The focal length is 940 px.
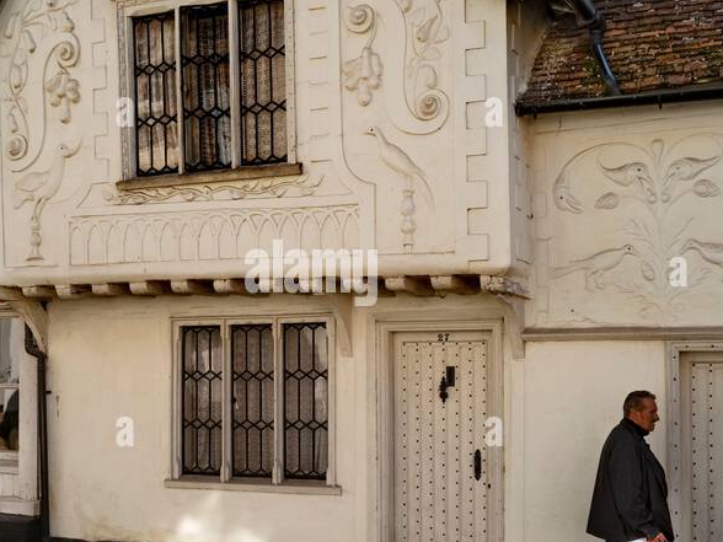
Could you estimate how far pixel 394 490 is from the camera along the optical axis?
8.83 m

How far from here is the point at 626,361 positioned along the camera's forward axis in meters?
8.16

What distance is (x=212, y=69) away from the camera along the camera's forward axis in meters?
9.03

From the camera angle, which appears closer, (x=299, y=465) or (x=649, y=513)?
(x=649, y=513)

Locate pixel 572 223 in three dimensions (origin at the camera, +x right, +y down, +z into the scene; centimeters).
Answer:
(183, -40, 839)

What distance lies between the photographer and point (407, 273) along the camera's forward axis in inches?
317

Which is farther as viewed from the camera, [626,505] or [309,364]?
[309,364]

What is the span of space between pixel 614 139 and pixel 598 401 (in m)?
2.26

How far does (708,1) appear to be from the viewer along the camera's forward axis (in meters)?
8.72

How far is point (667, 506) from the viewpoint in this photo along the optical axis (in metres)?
7.24

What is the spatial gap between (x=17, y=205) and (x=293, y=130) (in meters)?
3.12

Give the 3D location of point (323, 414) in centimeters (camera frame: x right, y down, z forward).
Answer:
(-37, 140, 905)

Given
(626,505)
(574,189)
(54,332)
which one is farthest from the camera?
(54,332)

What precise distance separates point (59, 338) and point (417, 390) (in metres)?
3.99

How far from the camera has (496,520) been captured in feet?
27.5

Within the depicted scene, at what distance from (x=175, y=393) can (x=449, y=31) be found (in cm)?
442

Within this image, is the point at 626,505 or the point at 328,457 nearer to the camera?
the point at 626,505

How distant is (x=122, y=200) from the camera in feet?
29.7

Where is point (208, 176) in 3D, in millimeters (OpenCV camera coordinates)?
(-1421, -865, 8728)

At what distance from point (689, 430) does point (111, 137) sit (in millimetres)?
5961

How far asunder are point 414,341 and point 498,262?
1502mm

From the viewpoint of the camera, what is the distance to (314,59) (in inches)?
336

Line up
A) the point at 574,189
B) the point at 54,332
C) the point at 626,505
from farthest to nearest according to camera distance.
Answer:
1. the point at 54,332
2. the point at 574,189
3. the point at 626,505
